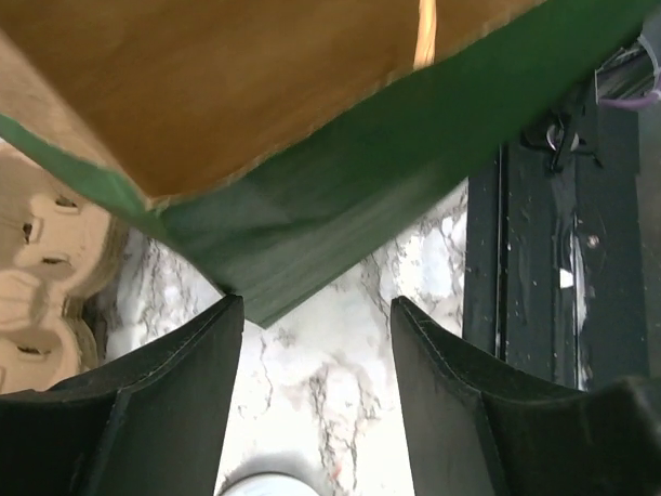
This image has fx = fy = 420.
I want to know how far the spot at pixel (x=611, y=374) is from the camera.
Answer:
13.4 in
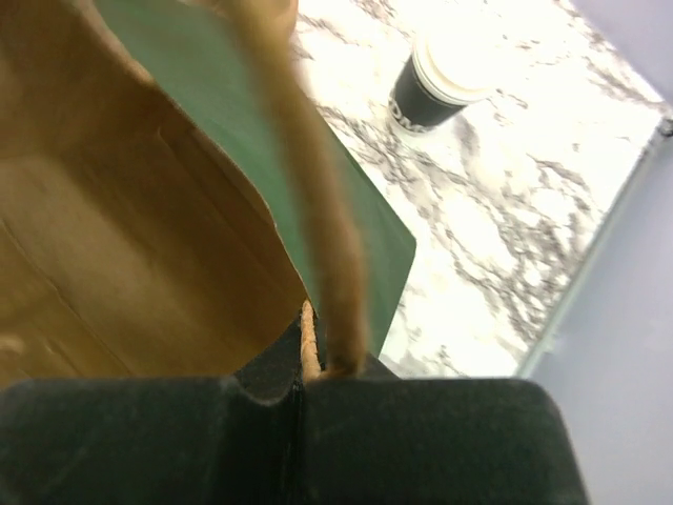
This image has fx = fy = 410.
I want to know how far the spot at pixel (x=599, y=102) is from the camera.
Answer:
22.2 in
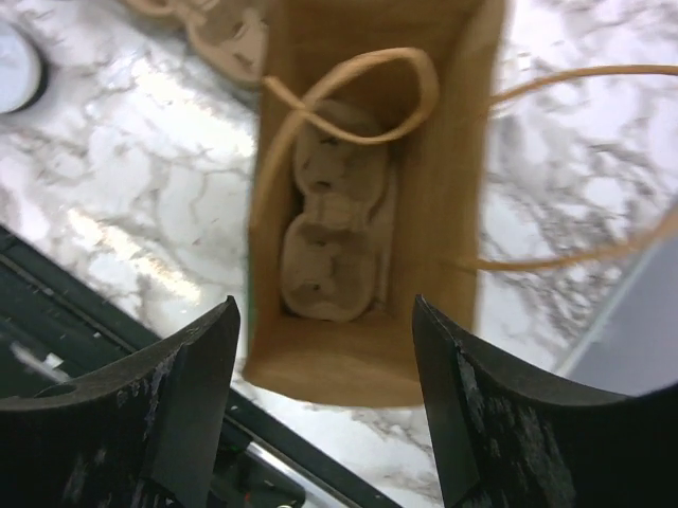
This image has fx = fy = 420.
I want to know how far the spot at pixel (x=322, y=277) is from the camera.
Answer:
17.0 in
